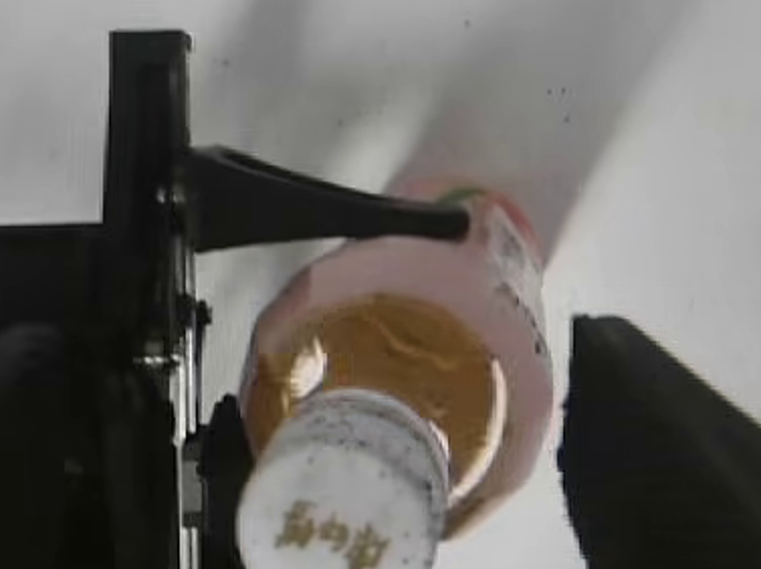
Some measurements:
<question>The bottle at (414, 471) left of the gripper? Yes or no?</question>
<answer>No.</answer>
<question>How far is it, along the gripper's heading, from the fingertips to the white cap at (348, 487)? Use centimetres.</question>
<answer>0.6 centimetres.</answer>
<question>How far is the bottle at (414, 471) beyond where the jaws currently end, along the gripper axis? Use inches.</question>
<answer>0.3 inches.</answer>
